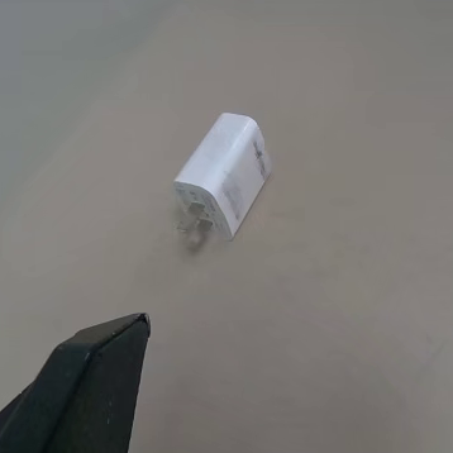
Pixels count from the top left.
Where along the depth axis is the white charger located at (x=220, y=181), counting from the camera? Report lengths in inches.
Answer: 8.5
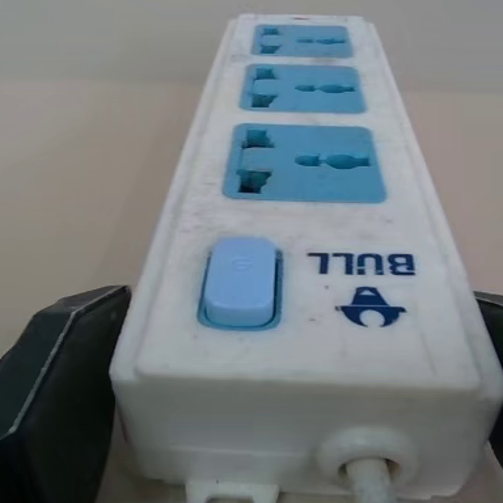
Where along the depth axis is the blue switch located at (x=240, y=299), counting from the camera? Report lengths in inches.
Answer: 3.0
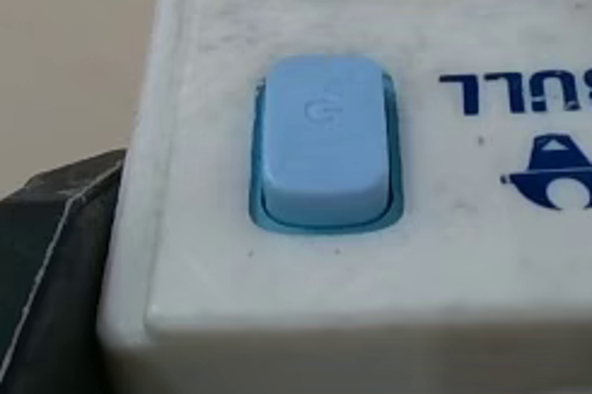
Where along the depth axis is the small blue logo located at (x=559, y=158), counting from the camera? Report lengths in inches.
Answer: 3.2
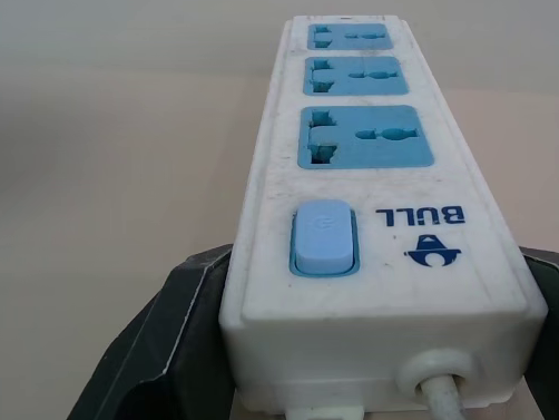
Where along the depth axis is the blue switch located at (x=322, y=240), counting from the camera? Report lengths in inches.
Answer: 3.1
